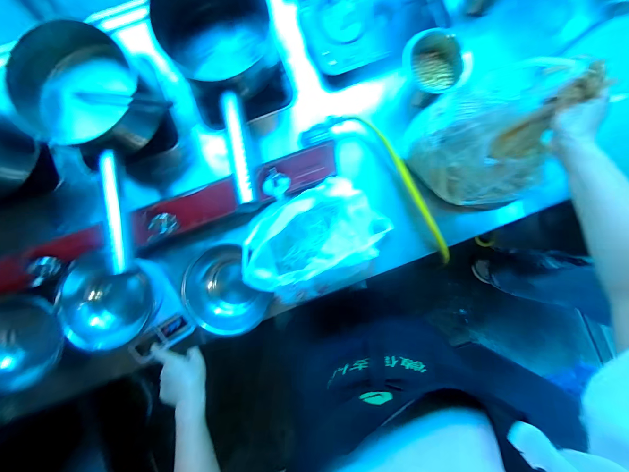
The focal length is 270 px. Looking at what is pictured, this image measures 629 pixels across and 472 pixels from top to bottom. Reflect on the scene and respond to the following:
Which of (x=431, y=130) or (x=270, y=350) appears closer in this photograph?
(x=431, y=130)

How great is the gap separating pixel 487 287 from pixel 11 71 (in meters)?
1.716

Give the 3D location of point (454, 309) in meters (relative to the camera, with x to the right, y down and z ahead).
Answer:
(0.737, 0.388, 1.440)

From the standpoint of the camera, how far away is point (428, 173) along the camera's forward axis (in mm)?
572

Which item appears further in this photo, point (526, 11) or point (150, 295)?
point (526, 11)

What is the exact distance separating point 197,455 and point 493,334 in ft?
4.878

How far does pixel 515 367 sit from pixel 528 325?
1.649 feet

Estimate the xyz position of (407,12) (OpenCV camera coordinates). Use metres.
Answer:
(0.218, -0.521, 0.637)

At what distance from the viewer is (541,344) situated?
4.245 ft

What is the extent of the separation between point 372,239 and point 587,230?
0.321m

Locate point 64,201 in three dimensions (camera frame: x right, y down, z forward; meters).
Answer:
(-0.478, -0.066, 0.523)

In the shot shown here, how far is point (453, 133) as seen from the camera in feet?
1.660

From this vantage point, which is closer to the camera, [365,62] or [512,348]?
[365,62]

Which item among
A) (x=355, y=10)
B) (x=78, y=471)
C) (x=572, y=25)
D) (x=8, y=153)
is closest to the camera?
(x=8, y=153)

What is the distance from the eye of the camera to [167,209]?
1.739ft

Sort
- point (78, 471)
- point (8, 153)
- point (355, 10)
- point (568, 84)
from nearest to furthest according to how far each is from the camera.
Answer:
1. point (568, 84)
2. point (8, 153)
3. point (355, 10)
4. point (78, 471)

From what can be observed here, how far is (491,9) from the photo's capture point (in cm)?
64.4

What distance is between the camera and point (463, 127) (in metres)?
0.493

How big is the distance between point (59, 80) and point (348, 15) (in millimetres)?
580

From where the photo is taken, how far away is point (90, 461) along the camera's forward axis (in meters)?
0.817

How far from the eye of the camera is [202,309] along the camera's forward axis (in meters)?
0.572

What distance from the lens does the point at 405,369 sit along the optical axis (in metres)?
0.422

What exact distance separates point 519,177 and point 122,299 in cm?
82.4
